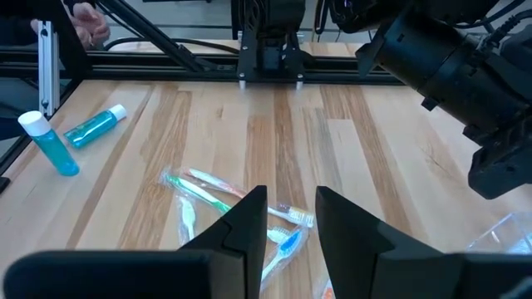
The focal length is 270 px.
### To get the blue bottle at (34, 123) out of the picture by the longest sideways route, do I slide it right or left?
A) right
B) left
A

### With the picture turned half a revolution, where would the blue bottle at (34, 123) lie relative to the gripper, right or left?
A) right
B) left
A

